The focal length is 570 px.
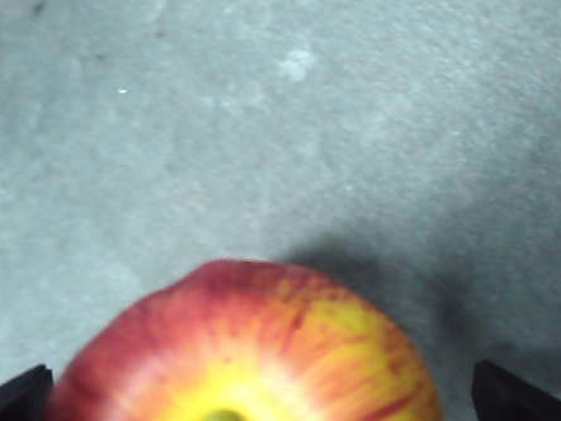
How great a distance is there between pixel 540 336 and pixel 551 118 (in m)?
0.054

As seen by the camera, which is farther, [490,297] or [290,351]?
[490,297]

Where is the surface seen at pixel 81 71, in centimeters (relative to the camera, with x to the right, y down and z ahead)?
(-5.8, -4.1, 17.0)

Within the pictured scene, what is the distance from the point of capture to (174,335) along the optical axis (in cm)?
8.8

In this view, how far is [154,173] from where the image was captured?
0.160 metres

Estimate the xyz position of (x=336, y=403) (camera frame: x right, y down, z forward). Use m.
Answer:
(0.008, 0.028, 0.082)

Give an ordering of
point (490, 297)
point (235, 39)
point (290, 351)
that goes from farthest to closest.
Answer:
point (235, 39), point (490, 297), point (290, 351)

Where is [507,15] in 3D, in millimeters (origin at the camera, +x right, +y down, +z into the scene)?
(59, -50, 154)

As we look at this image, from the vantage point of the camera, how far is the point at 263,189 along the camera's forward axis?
0.154 meters

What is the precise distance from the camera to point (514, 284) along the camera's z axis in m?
0.140

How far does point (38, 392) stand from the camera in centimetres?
11.4

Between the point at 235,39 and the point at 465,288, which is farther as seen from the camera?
the point at 235,39

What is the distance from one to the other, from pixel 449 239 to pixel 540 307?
0.086 ft

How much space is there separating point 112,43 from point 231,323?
4.49 inches

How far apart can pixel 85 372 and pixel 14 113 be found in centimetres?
10.7

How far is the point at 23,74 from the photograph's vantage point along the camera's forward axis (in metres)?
0.173

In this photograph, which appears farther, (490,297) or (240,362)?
(490,297)

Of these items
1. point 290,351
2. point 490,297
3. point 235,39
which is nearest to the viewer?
point 290,351

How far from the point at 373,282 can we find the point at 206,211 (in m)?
0.049

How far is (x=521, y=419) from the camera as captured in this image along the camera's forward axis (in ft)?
0.332

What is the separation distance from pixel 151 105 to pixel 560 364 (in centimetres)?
12.5

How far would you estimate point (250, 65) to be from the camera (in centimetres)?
16.2

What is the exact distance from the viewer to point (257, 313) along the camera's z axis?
0.088 m
